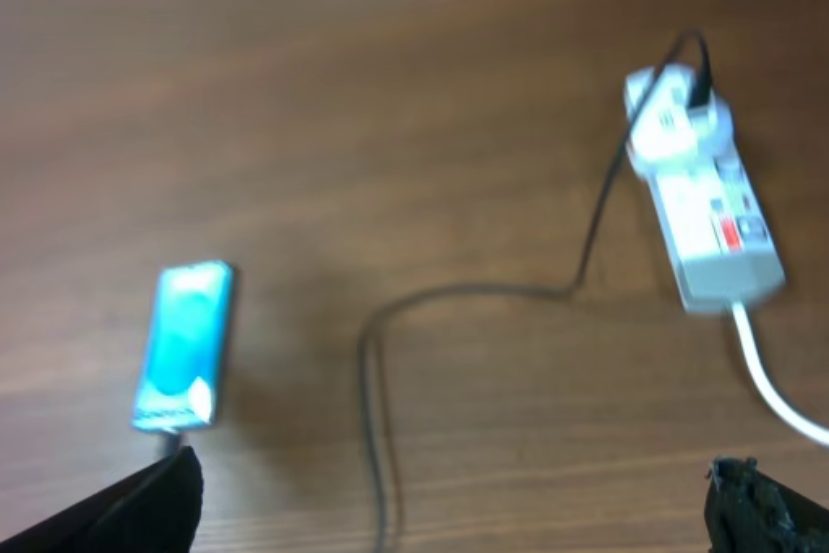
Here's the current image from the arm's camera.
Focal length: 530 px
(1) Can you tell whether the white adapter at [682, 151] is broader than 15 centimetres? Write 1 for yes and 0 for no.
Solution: 0
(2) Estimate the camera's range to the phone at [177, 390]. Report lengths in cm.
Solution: That's 41.9 centimetres.
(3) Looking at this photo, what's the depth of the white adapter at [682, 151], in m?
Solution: 0.367 metres.
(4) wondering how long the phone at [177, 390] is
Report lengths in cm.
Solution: About 14.7 centimetres.
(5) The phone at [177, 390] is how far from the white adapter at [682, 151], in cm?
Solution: Close to 42.4 centimetres.
